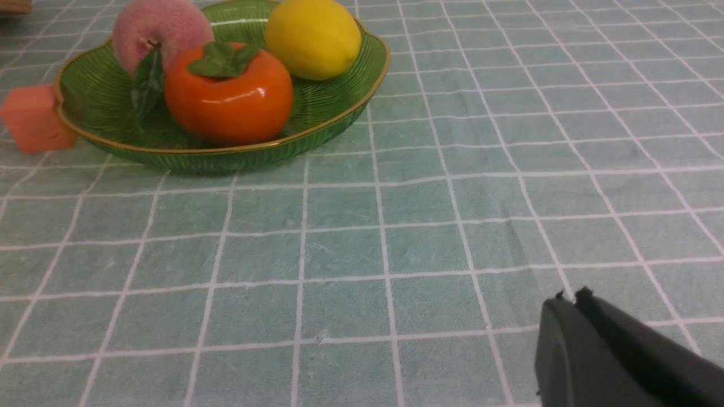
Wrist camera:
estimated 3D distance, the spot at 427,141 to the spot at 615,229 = 6 in
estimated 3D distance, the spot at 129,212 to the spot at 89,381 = 5 in
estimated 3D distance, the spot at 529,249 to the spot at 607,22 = 14 in
